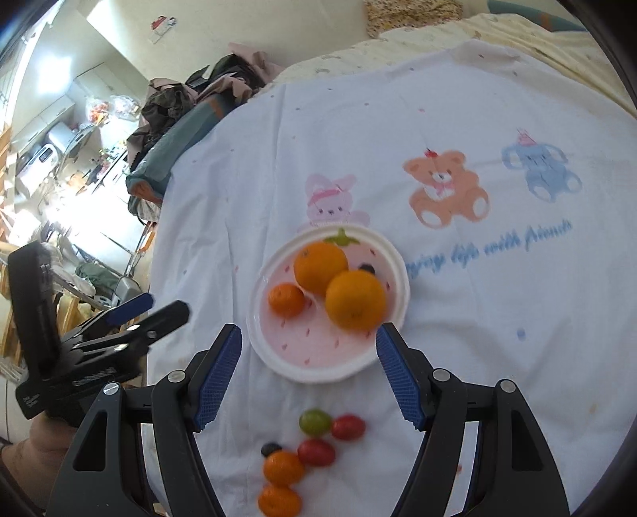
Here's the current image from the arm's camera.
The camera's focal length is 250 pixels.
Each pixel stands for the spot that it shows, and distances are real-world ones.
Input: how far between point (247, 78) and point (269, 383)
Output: 47.7 inches or so.
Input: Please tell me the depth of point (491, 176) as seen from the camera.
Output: Estimated at 9.5 inches.
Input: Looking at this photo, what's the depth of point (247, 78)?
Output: Around 34.8 inches.
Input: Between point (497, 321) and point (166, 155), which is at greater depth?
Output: Looks like point (166, 155).
